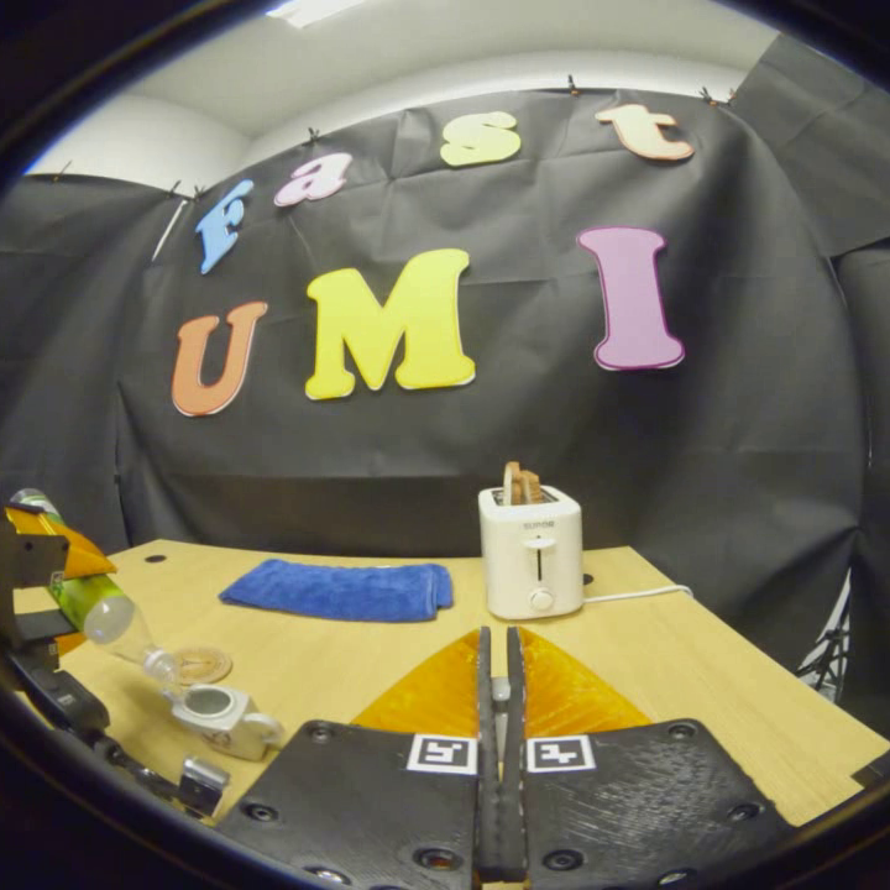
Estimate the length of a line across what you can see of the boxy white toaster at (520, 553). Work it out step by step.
Real size ≈ 12.6 cm
Edge pixels: (482, 555), (581, 550)
Size in pixels = √((581 − 482)² + (555 − 550)²) = 99 px
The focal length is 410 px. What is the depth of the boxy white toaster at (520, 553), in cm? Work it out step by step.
Distance = focal length × real size ÷ size in pixels = 410 × 12.6 ÷ 99 = 52.2 cm
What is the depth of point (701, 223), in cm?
56.6
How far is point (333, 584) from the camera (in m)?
0.616
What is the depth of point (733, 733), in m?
0.219
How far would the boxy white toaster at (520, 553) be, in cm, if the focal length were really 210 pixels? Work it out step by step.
Distance = focal length × real size ÷ size in pixels = 210 × 12.6 ÷ 99 = 26.7 cm
